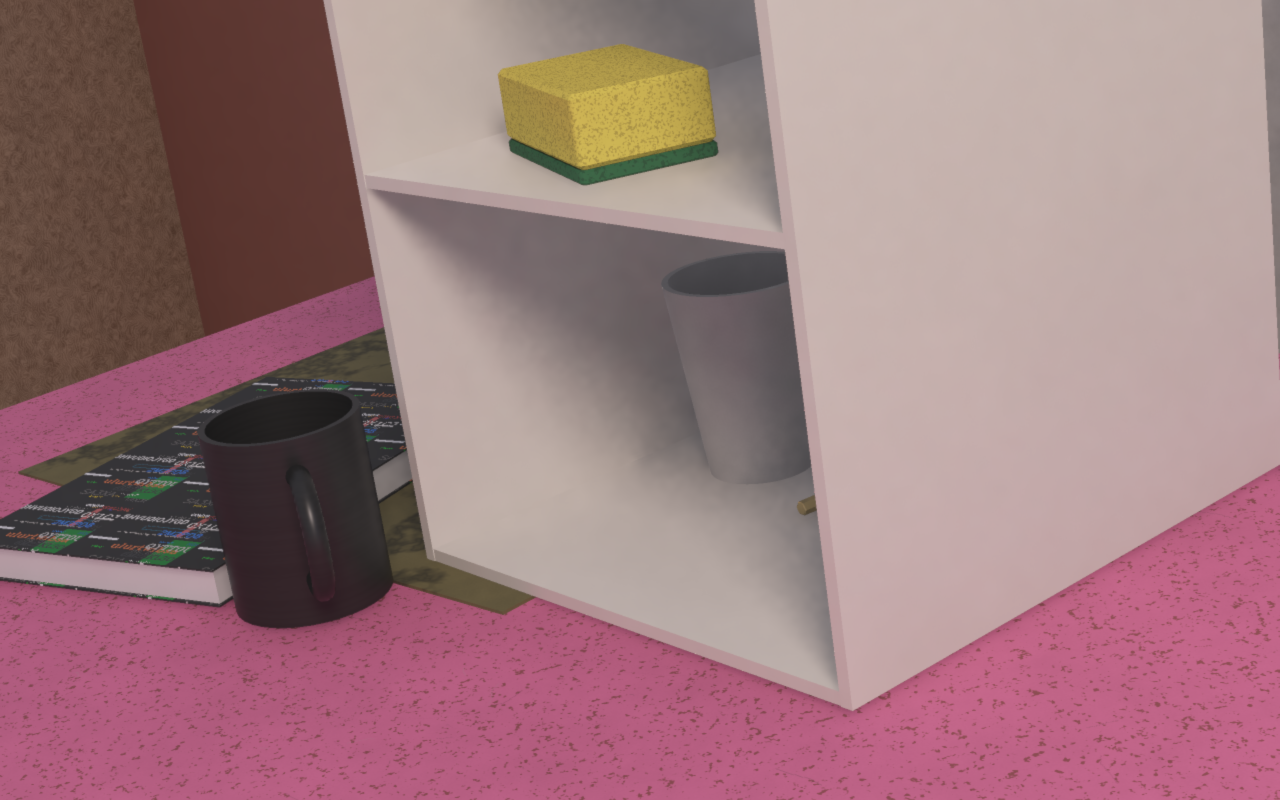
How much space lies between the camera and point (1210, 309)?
0.904m

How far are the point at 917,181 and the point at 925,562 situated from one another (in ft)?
0.469

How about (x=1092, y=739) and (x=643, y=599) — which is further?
(x=643, y=599)

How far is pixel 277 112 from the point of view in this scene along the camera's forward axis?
278.5 centimetres

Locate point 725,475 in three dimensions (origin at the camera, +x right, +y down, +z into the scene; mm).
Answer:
(40, 35, 1013)

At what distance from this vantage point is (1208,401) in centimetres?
91.4

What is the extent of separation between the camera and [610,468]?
1050mm

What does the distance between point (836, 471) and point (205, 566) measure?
13.24 inches

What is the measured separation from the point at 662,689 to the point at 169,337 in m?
2.336

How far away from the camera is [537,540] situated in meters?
0.979

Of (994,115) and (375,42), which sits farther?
(375,42)

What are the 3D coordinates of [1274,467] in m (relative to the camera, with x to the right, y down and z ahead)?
(0.279, 0.030, 0.955)

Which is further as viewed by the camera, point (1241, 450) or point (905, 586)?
point (1241, 450)

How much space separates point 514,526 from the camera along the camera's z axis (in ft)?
3.279

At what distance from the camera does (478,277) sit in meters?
0.980

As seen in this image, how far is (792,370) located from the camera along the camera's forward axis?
3.247ft

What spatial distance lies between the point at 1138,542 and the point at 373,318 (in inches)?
25.10
